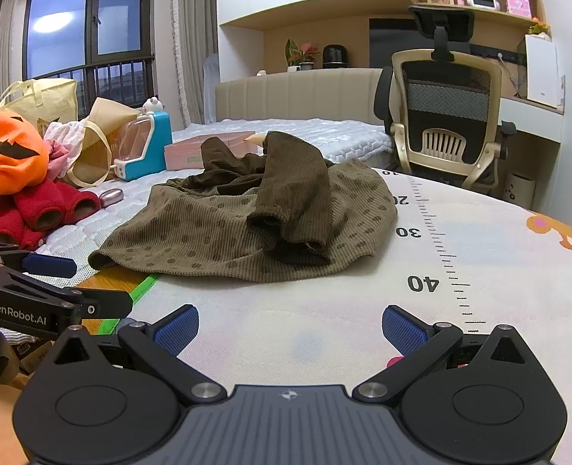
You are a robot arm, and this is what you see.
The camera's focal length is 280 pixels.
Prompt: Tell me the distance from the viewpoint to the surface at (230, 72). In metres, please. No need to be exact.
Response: 2.13 m.

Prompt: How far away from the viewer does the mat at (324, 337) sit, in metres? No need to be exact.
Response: 0.18 m.

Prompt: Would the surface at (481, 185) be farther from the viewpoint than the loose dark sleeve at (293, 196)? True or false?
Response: True.

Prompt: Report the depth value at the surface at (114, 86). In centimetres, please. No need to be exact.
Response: 215 cm.

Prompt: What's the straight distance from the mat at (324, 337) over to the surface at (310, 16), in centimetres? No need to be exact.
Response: 234 cm.

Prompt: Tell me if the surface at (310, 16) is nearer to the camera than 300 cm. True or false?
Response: True.

